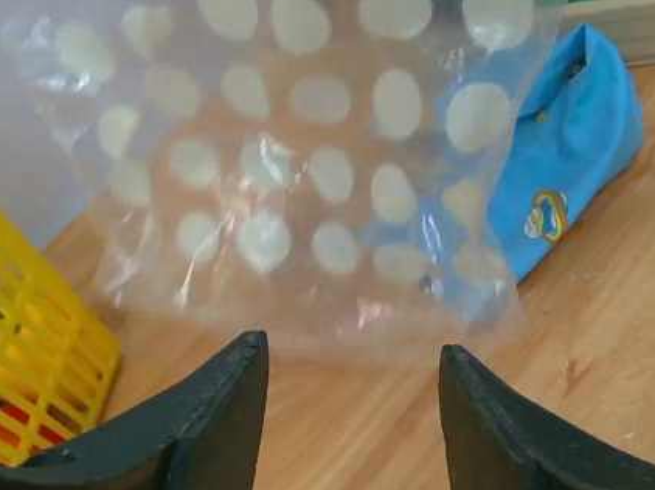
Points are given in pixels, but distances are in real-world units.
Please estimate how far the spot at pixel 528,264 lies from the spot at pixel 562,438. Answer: 31 cm
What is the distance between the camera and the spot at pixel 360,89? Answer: 27 cm
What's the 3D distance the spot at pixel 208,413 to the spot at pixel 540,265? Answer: 33 cm
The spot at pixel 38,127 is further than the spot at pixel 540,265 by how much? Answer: 22 cm
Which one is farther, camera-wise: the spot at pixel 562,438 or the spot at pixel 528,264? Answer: the spot at pixel 528,264
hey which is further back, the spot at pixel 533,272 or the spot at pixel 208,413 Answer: the spot at pixel 533,272
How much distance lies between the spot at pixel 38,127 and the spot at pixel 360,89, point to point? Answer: 45 cm
